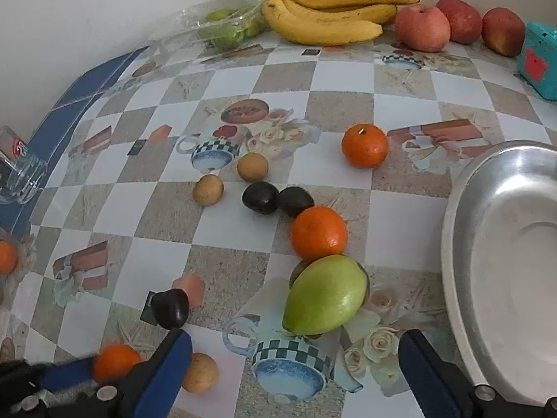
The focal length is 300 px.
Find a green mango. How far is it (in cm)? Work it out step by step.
Pixel: (327, 294)
Edges: (295, 333), (353, 261)
Span in pixels = √((353 − 295)² + (333 − 261)²) = 92 px
True span ≈ 5.2 cm
Distance = focal length × true span / span in pixels = 300 × 5.2 / 92 = 17.0 cm
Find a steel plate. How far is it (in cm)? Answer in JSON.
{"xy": [530, 333], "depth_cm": 15.1}
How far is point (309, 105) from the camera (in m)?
0.268
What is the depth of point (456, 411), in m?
0.064
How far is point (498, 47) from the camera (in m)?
0.266
